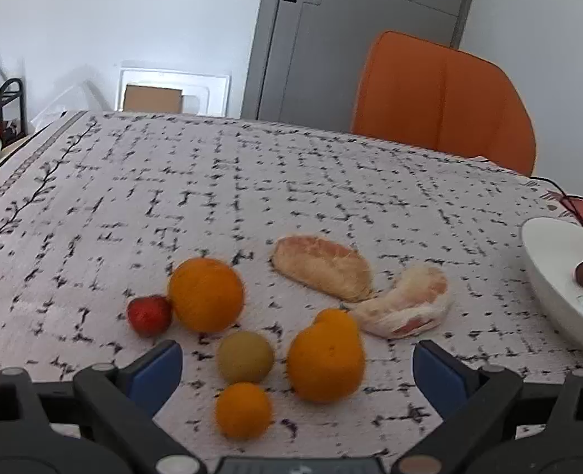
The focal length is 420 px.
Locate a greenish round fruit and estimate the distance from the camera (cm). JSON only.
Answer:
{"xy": [246, 356], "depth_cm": 18.3}

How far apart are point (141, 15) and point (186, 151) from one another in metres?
1.378

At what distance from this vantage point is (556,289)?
24.3cm

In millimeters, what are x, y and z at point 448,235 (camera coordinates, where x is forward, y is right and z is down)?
(357, 143, -2)

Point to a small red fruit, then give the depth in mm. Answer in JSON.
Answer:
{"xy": [149, 314], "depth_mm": 194}

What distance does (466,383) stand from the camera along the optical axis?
9.8cm

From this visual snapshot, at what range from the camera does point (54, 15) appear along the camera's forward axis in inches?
52.25

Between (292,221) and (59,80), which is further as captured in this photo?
(59,80)

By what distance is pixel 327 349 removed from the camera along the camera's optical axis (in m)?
0.182

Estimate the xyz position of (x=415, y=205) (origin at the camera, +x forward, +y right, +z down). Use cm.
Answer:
(38.9, 12.0, -3.1)

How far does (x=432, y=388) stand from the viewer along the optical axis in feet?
0.387

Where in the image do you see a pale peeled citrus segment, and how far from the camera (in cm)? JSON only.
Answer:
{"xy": [407, 302], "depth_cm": 24.4}

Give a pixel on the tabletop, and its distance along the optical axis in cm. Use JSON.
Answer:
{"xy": [249, 188], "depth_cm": 35.8}

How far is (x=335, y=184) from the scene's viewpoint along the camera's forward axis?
1.295 ft

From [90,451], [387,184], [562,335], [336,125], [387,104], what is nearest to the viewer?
[90,451]

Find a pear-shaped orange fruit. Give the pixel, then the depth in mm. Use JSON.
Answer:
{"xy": [326, 358], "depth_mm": 179}

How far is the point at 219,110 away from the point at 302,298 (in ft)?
5.025

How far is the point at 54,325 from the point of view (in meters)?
0.191

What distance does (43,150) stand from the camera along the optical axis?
14.01 inches

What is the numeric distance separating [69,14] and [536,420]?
186.1cm

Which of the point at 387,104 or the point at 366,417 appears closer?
the point at 366,417

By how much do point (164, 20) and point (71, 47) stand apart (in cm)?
41.8
